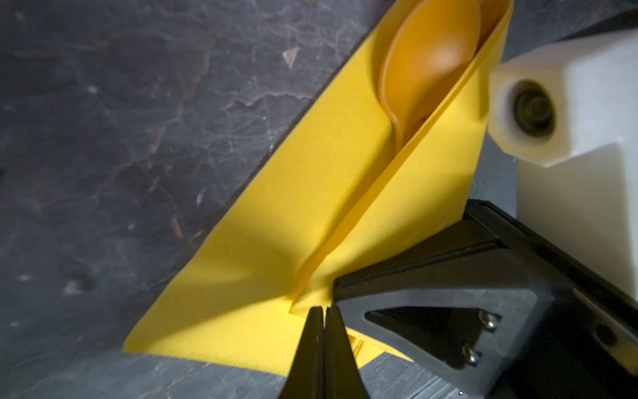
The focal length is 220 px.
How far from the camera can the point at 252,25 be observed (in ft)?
0.22

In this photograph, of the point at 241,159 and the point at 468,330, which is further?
the point at 468,330

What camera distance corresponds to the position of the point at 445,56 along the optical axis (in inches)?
3.43

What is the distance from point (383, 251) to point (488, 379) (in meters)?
0.07

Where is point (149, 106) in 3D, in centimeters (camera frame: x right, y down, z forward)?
(-4.8, -2.3, 6.2)

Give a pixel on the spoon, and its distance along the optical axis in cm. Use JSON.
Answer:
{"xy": [431, 59], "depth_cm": 8.7}

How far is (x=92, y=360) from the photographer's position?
0.08m

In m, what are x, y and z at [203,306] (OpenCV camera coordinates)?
(-0.048, 0.042, 0.089)

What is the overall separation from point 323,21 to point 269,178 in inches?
2.13

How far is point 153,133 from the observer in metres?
0.06

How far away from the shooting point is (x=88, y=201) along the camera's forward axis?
0.206ft

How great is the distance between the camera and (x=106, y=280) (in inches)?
2.80

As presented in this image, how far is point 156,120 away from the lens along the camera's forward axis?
6.4 cm

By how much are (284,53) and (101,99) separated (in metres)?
0.05

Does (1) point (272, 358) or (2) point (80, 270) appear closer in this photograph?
(2) point (80, 270)

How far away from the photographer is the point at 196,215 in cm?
7.7

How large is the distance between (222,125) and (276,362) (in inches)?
4.55

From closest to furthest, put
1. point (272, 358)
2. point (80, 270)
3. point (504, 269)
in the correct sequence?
point (80, 270) < point (504, 269) < point (272, 358)
